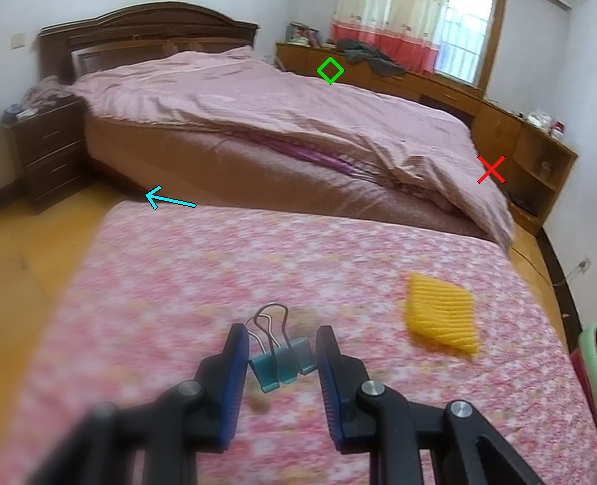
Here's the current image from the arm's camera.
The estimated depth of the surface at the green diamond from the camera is 2.77 m.
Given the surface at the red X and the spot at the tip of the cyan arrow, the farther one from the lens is the surface at the red X.
